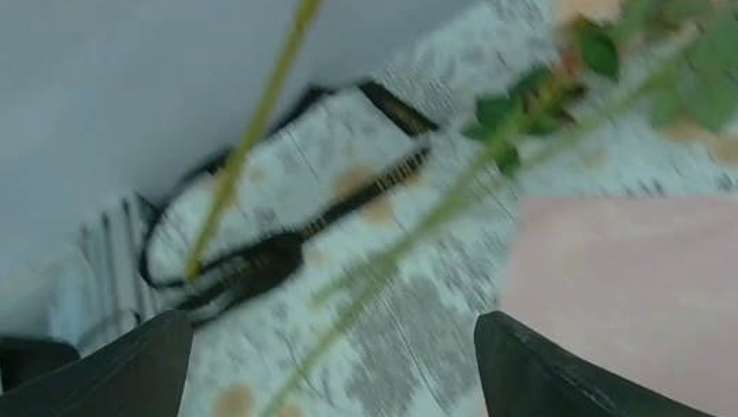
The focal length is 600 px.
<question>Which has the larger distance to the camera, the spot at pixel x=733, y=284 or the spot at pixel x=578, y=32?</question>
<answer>I'd go with the spot at pixel x=578, y=32.</answer>
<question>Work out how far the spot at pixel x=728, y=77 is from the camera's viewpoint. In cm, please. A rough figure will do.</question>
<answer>Around 44 cm.</answer>
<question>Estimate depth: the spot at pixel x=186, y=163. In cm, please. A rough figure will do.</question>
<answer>It's roughly 68 cm from the lens.</answer>
